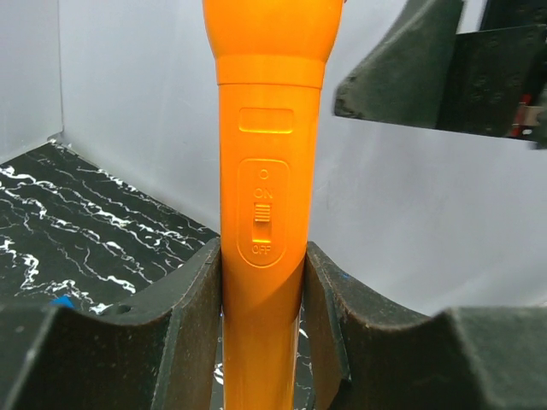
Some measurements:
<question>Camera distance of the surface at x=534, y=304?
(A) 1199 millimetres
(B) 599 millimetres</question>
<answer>(B) 599 millimetres</answer>
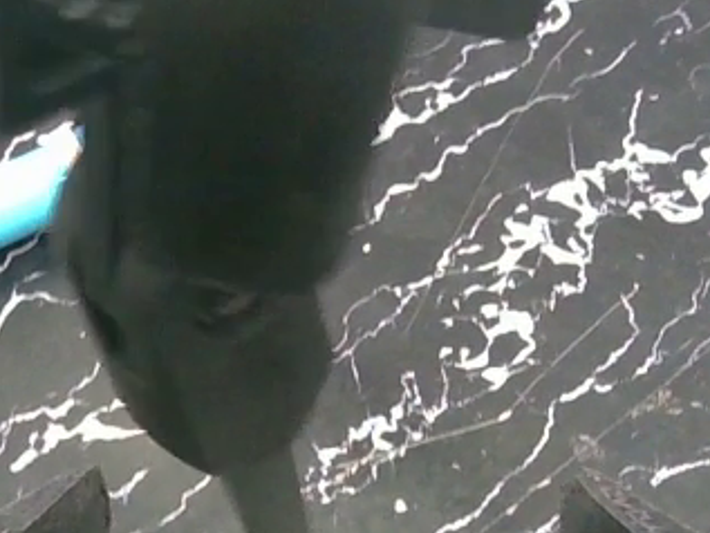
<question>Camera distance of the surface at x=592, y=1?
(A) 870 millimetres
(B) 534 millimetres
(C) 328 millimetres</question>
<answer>(B) 534 millimetres</answer>
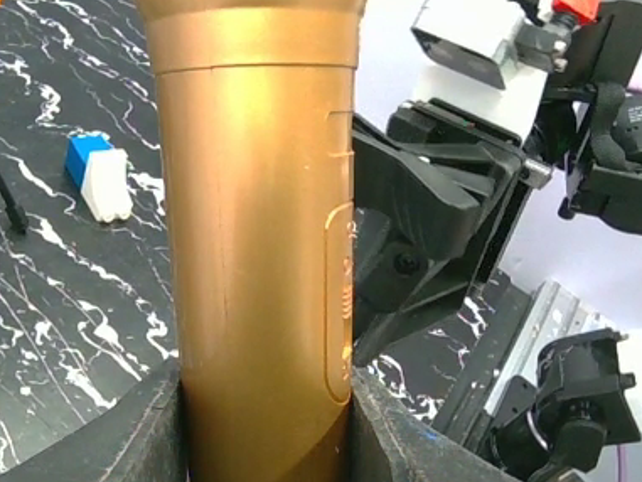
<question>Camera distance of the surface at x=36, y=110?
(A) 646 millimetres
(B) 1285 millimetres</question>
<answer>(A) 646 millimetres</answer>
